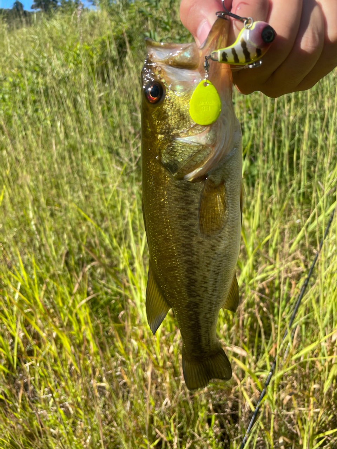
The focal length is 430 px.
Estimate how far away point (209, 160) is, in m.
0.292
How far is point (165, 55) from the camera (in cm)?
28.9
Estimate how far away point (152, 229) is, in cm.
31.3
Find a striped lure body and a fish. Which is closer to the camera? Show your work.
Striped lure body: at (247, 45), depth ≈ 23.5 cm
Fish: at (192, 201), depth ≈ 29.7 cm
Compare the depths: 23.5 < 29.7
Answer: striped lure body
